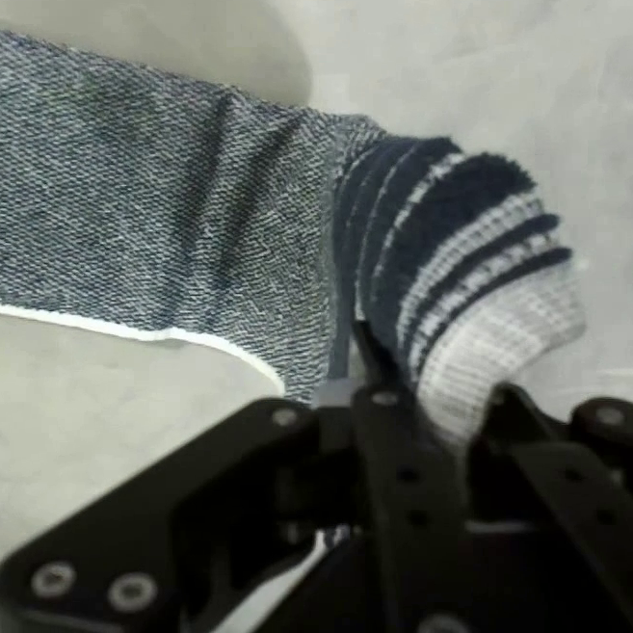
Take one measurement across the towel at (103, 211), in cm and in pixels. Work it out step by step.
Real size ≈ 15.9 cm
Edges: (79, 326), (136, 63)
Size in the image = √((136 - 79)² + (326 - 63)²) = 269 px
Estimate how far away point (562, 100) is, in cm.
43.6
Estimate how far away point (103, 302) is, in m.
0.413
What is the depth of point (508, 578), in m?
0.086
